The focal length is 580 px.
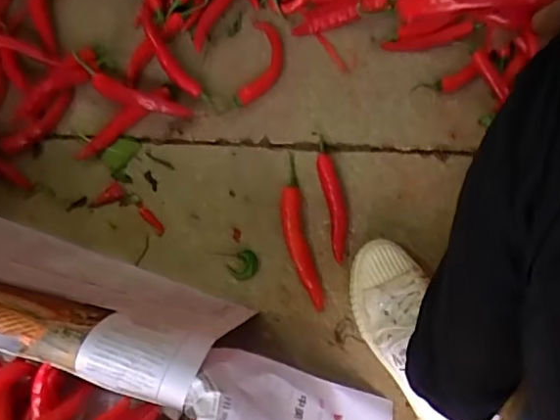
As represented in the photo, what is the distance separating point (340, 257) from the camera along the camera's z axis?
0.657 meters

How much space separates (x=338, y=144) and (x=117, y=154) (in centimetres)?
27.0

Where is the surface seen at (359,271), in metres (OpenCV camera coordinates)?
(0.087, 0.067, 0.622)

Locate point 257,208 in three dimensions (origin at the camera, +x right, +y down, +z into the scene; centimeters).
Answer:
(-2.6, -0.2, 69.1)

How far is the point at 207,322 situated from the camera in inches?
20.92

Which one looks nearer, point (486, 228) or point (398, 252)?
point (486, 228)

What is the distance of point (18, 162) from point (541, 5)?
1.910 ft

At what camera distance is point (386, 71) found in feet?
2.490

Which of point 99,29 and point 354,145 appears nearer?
point 354,145

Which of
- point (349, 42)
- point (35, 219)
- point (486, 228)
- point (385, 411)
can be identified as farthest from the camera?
point (349, 42)

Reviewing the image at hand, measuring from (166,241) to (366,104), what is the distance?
1.014 ft

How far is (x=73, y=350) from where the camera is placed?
1.418 ft

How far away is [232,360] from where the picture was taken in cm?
46.8

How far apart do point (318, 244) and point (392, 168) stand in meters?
0.137

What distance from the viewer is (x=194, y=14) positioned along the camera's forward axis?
0.755 meters

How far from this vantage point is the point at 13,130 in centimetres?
70.6

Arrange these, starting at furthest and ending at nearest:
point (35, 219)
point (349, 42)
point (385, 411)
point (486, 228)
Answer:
point (349, 42), point (35, 219), point (385, 411), point (486, 228)

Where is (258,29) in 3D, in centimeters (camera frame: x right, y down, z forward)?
(-2.7, -24.0, 77.9)

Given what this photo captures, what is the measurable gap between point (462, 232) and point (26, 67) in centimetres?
57.6

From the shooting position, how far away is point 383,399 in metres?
0.599

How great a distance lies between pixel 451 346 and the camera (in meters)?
0.430

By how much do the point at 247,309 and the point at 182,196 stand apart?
0.162 metres

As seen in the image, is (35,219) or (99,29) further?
(99,29)
